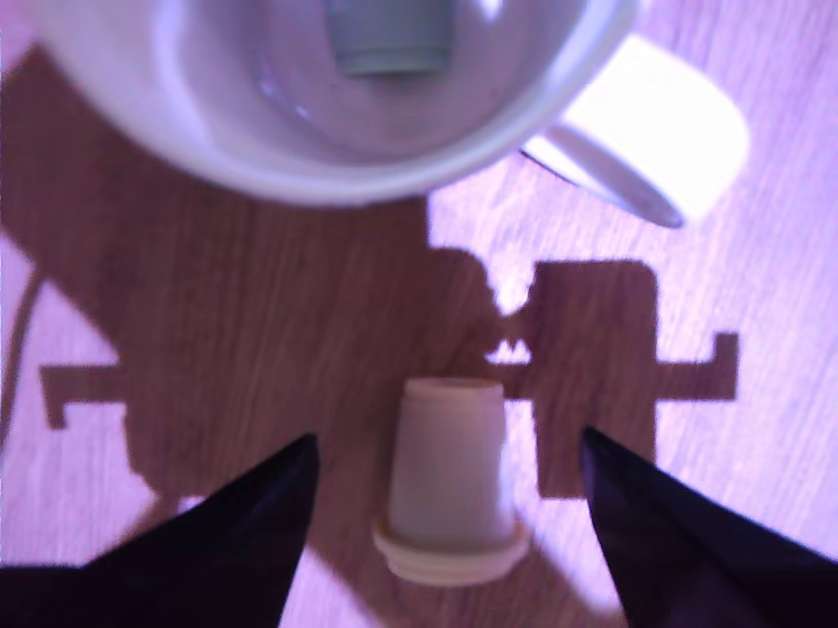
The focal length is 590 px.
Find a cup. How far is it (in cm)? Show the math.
Position in the image: (547, 77)
Opposite edges: (104, 113), (737, 113)
Apparent size = 737 − 104 = 633 px
Real size ≈ 8.2 cm
Depth = focal length × real size / apparent size = 590 × 8.2 / 633 = 7.6 cm
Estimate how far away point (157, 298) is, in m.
0.158
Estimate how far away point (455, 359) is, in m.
0.156
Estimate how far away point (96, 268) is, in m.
0.157
